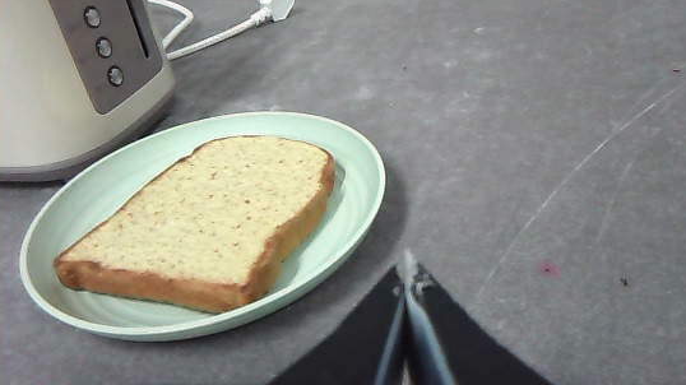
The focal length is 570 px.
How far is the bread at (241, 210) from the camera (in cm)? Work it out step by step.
Actual size ≈ 14.0 cm
Edges: (132, 298), (318, 148)
Size in the image = √((318 - 132)² + (298 - 148)²) = 239 px
Depth = focal length · actual size / size in the image = 570 · 14.0 / 239 = 33.4 cm
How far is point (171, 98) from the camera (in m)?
0.460
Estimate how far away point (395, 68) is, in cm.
51.6
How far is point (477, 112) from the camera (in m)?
0.436
